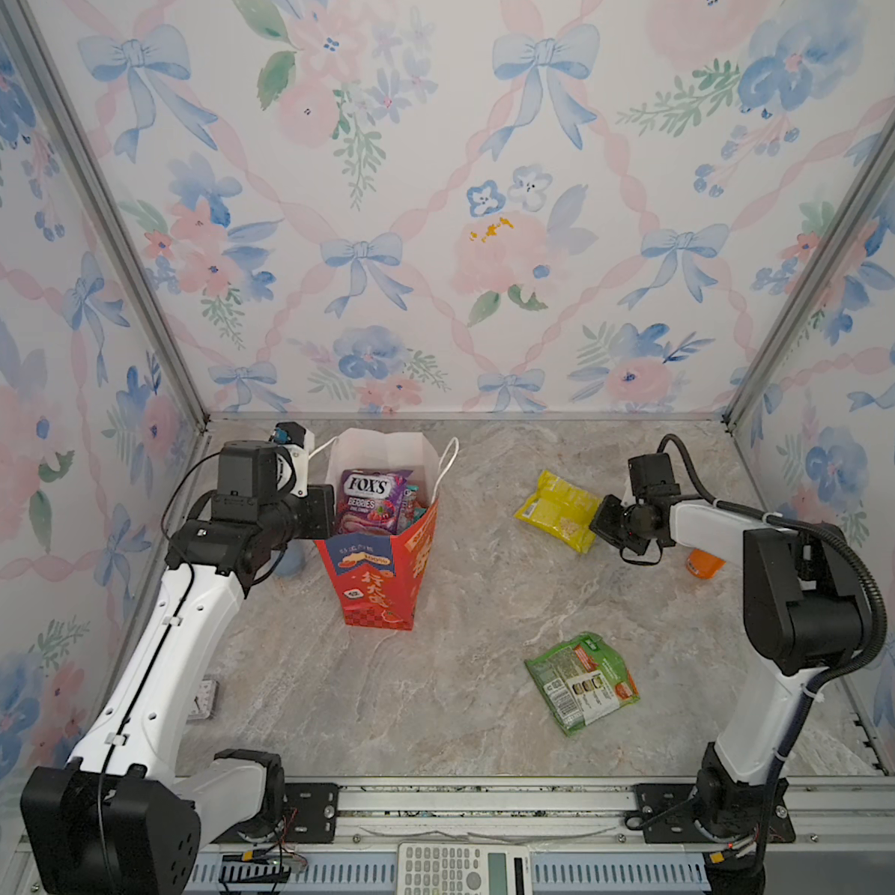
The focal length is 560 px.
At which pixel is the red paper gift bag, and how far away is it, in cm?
(376, 579), 81.0 cm
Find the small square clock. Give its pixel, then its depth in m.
(203, 707), 0.818 m
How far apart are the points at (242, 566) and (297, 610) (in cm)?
44.7
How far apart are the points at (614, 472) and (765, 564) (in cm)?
60.7
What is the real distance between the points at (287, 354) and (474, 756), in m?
0.815
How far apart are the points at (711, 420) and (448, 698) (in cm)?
84.5
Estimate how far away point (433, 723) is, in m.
0.832
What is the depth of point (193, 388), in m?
1.196
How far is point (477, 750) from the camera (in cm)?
80.8
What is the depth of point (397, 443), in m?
0.851
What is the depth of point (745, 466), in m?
1.209
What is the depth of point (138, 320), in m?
1.031
